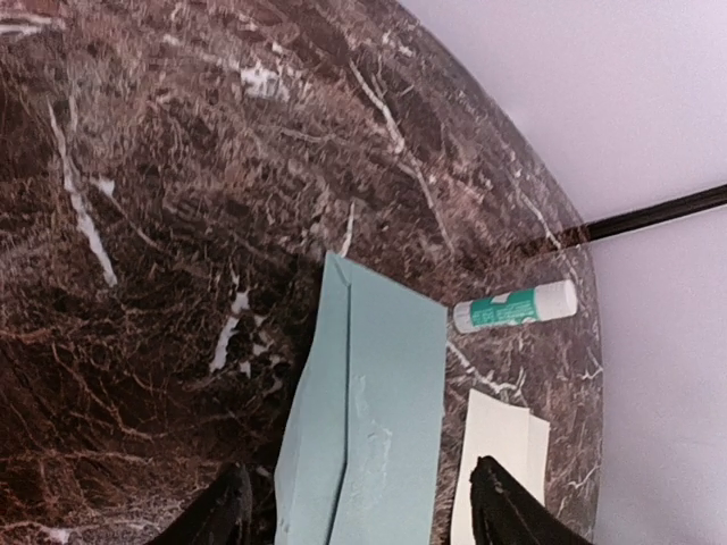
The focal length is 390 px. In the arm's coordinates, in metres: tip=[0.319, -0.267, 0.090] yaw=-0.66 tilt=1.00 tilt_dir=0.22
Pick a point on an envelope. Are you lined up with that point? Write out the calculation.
Envelope: at (359, 451)
Spot straight below the gripper: (227, 442)
Error right in the picture ≈ 0.074 m
Error up in the picture ≈ -0.011 m
Picture right, in the arm's axes = (cos(yaw), sin(yaw)) = (cos(-0.66), sin(-0.66)) = (0.790, -0.613)
Picture up, in the arm's axes = (-sin(yaw), cos(yaw)) = (0.613, 0.790)
Move = error right · picture right + error up · picture up = 0.074 · (0.790, -0.613) + (-0.011) · (0.613, 0.790) = (0.052, -0.054) m
Goal = tip + move = (0.319, -0.267) + (0.052, -0.054) = (0.371, -0.321) m
Length of the move = √(0.052² + (-0.054)²) = 0.075 m
Lined up (within 0.02 m)? 0.075 ≥ 0.02, so no
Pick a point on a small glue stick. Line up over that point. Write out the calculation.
Small glue stick: at (549, 301)
Spot straight below the gripper: (227, 442)
Error right in the picture ≈ 0.170 m
Error up in the picture ≈ 0.071 m
Picture right, in the arm's axes = (cos(yaw), sin(yaw)) = (cos(-0.66), sin(-0.66)) = (0.790, -0.613)
Picture up, in the arm's axes = (-sin(yaw), cos(yaw)) = (0.613, 0.790)
Move = error right · picture right + error up · picture up = 0.170 · (0.790, -0.613) + 0.071 · (0.613, 0.790) = (0.178, -0.048) m
Goal = tip + move = (0.319, -0.267) + (0.178, -0.048) = (0.497, -0.315) m
Length of the move = √(0.178² + (-0.048)²) = 0.184 m
Lined up before moving (within 0.02 m)? 0.184 ≥ 0.02, so no
